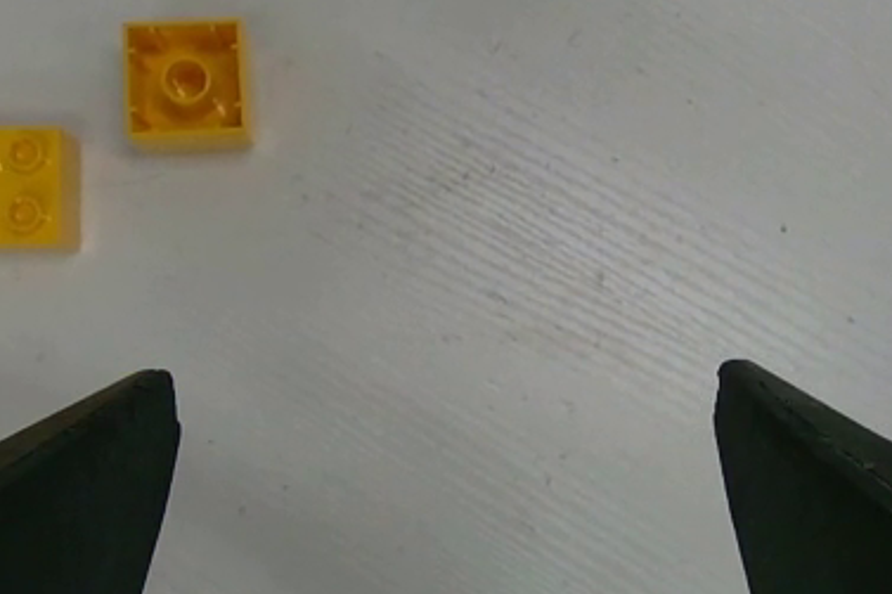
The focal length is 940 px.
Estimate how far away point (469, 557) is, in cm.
26.9
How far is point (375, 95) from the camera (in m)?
0.28
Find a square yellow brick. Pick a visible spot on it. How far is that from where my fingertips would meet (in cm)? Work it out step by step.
Where the fingertips would meet: pixel (445, 385), depth ≈ 14.9 cm
Square yellow brick: pixel (185, 67), depth ≈ 25.5 cm
Ahead = object depth - fingertip depth = 25.5 - 14.9 = 10.6 cm
Right of the fingertips ≈ -7.5 cm
Down from the fingertips ≈ -7.3 cm
Distance = sqrt(ahead^2 + right^2 + down^2) = sqrt(10.6^2 + (-7.5)^2 + (-7.3)^2) = 14.9 cm
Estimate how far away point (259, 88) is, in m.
0.27
